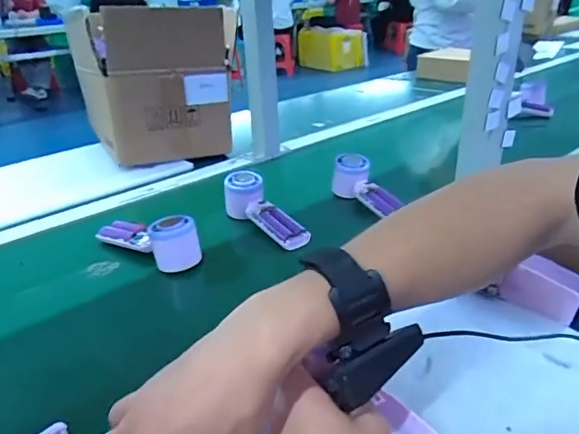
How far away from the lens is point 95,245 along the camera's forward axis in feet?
2.185

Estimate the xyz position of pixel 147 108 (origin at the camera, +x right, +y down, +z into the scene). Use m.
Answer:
(-0.246, -0.188, 0.842)

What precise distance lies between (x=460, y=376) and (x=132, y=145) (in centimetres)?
66.6

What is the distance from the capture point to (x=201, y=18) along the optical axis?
0.821 m

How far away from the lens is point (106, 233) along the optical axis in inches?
25.76

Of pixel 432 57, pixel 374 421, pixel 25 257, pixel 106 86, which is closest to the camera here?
pixel 374 421

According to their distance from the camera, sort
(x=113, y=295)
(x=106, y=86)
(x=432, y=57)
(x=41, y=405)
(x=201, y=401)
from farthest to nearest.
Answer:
(x=432, y=57), (x=106, y=86), (x=113, y=295), (x=41, y=405), (x=201, y=401)

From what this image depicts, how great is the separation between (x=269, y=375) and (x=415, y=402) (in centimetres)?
16.2

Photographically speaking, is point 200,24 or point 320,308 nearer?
point 320,308

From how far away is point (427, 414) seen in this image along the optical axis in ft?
1.208

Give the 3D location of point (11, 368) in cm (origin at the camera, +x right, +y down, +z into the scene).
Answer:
(-26.6, 14.5, 46.5)

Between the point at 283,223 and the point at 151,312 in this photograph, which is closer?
the point at 151,312

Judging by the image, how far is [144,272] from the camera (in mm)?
595

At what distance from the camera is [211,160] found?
923 mm

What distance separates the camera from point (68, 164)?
2.863 feet

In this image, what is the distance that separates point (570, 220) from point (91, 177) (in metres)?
0.772

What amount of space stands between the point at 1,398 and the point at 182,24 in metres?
0.618

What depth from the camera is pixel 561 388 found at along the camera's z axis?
0.397m

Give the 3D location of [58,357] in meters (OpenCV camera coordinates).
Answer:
(-0.237, 0.144, 0.499)

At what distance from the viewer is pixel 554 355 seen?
16.59 inches

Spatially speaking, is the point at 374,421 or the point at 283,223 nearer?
the point at 374,421

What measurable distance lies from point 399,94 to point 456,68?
7.35 inches

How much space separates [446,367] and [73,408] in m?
0.371
